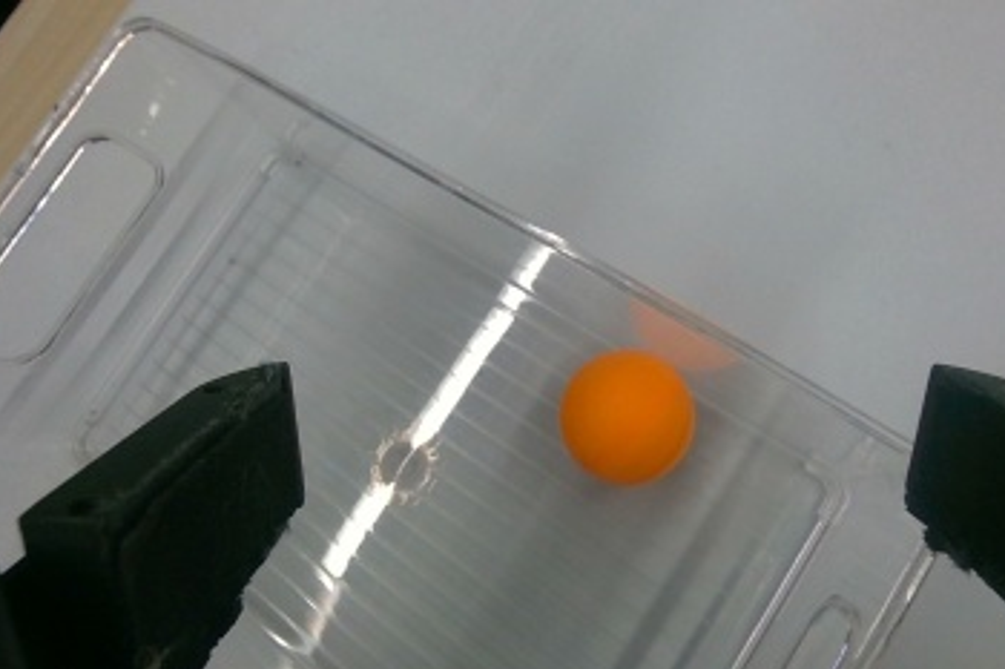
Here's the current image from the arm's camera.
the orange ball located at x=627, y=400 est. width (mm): 39
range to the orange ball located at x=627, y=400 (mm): 178
